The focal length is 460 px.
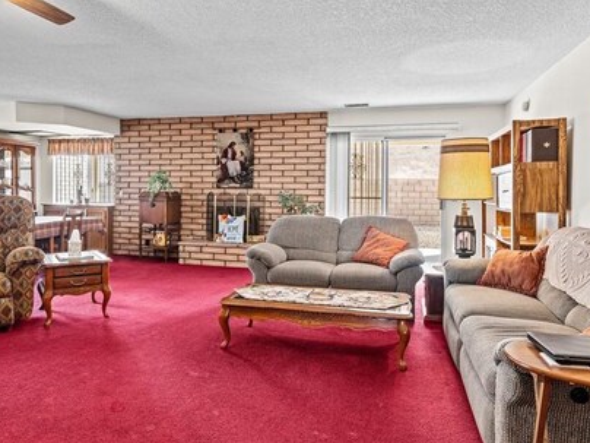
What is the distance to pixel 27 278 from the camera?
362 centimetres

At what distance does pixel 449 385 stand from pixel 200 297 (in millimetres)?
2688

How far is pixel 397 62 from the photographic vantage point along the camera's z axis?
12.6 feet

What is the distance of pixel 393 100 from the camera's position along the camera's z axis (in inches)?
215

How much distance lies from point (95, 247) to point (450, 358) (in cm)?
587

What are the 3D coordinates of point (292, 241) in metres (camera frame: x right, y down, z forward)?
(-0.03, 0.20, 4.74)

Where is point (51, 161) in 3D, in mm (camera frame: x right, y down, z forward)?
(-4297, -1069, 7829)

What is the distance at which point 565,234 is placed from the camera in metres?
3.05

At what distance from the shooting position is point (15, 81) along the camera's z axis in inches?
178

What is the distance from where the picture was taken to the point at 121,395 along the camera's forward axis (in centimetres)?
250

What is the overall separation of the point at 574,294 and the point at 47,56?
4140mm

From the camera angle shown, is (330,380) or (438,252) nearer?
(330,380)

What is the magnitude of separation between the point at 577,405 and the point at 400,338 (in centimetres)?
128

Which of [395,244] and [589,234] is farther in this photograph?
[395,244]

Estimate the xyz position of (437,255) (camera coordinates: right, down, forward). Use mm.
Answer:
(1920, 433, 6333)

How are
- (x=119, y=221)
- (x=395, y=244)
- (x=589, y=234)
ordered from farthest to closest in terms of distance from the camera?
(x=119, y=221), (x=395, y=244), (x=589, y=234)

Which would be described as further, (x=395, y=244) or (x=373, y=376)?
(x=395, y=244)

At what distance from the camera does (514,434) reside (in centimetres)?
175

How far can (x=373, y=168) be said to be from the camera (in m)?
6.36

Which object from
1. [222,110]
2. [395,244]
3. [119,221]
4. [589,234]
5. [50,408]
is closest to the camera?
[50,408]

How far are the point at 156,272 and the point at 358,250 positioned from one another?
283cm

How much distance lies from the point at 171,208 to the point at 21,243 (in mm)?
2962

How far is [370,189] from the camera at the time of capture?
20.9 ft
